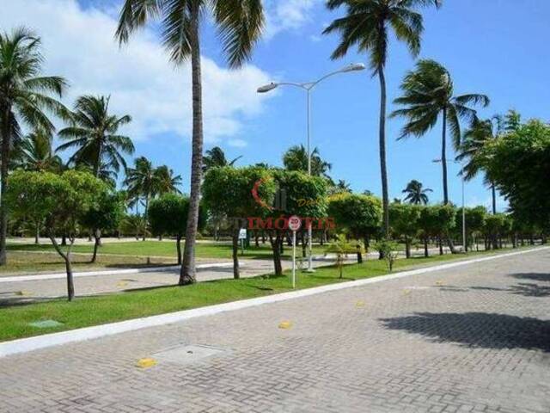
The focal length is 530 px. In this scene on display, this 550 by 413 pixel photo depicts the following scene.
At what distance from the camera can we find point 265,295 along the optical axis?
51.8 feet

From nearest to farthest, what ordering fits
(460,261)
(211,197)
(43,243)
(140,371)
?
(140,371), (211,197), (460,261), (43,243)

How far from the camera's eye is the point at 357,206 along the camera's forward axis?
3045cm

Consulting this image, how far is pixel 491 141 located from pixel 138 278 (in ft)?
52.4

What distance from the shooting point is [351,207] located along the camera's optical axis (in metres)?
30.4

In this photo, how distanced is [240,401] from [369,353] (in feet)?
9.87

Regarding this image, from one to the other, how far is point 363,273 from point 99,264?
1426cm

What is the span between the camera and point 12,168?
5062cm

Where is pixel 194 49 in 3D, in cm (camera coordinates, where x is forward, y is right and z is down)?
(1636, -246, -480)

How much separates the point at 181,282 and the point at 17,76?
15.8 m

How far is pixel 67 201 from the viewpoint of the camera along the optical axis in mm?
14086

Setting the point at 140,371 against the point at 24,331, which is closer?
the point at 140,371

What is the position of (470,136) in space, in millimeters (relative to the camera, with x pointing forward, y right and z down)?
(53156, 19430, -6961)

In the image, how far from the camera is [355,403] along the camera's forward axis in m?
5.66

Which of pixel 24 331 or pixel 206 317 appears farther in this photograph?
pixel 206 317

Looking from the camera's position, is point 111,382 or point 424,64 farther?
point 424,64

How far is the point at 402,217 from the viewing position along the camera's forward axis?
40.3 metres

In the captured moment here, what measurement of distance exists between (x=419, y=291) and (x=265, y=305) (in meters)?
6.08

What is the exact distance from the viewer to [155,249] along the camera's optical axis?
44.3 meters

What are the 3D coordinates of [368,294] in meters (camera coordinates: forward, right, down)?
(16.45, 2.87, 2.71)

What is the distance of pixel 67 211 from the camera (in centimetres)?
1478

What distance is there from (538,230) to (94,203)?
11292 mm

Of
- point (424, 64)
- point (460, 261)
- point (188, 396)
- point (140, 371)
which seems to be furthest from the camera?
point (424, 64)
